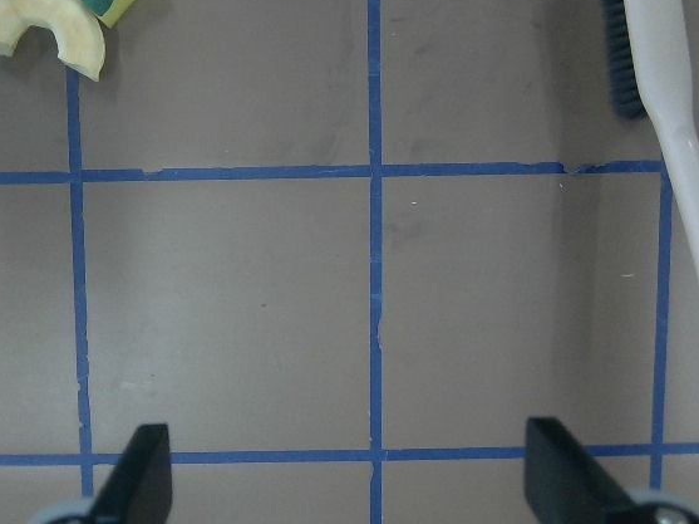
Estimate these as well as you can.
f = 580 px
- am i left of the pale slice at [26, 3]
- No.
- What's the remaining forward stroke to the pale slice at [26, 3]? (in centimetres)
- Approximately 29.5 cm.
